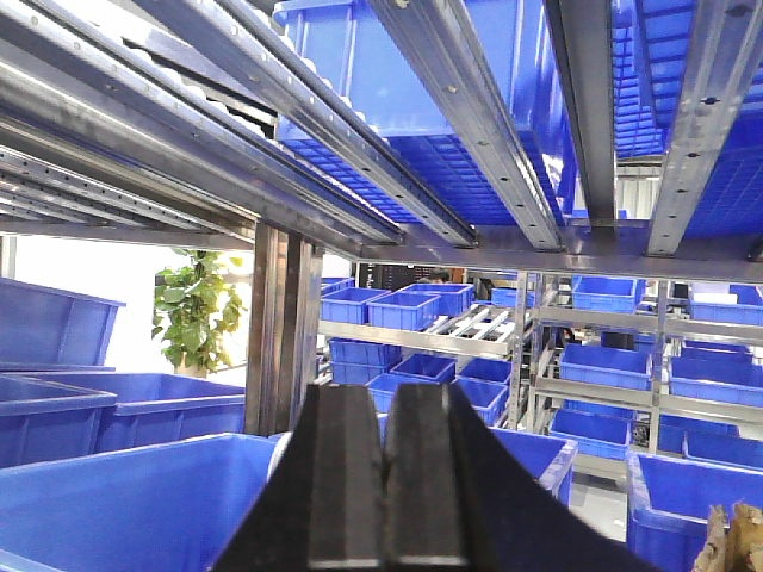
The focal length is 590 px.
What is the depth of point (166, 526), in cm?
63.4
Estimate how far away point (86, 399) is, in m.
0.787
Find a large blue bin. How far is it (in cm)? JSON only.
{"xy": [51, 327], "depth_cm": 128.3}
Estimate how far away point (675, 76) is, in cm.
45.9
